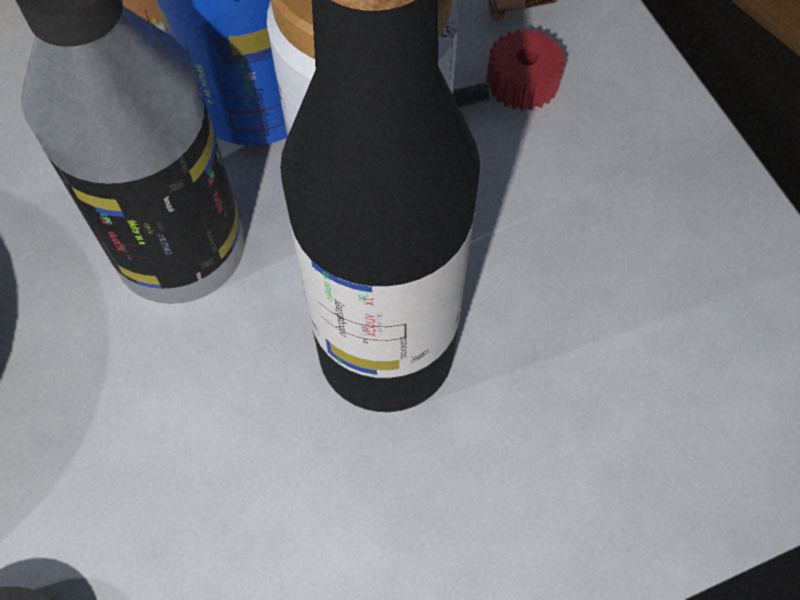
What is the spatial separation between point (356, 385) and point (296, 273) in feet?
0.250

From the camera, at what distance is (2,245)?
409mm

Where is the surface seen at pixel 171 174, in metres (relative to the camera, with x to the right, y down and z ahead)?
(-0.083, -0.046, 0.318)

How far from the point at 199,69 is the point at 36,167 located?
4.21 inches

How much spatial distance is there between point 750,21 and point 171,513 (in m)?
1.477

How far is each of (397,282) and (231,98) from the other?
172mm

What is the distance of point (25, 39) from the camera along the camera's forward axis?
46.7cm

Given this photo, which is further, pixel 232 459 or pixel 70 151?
pixel 232 459

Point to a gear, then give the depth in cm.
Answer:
(525, 69), 43.3 cm

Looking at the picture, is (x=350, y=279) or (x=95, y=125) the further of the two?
(x=95, y=125)

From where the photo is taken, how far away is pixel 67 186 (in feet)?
1.071

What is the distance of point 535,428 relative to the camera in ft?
1.211

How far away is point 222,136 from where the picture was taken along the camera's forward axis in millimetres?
426

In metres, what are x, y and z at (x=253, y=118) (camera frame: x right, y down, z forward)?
(-0.069, -0.085, 0.410)

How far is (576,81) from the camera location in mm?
454

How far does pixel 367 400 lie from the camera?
36.2cm

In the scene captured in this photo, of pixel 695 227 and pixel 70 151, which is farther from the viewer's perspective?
pixel 695 227

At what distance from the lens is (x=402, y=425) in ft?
1.212
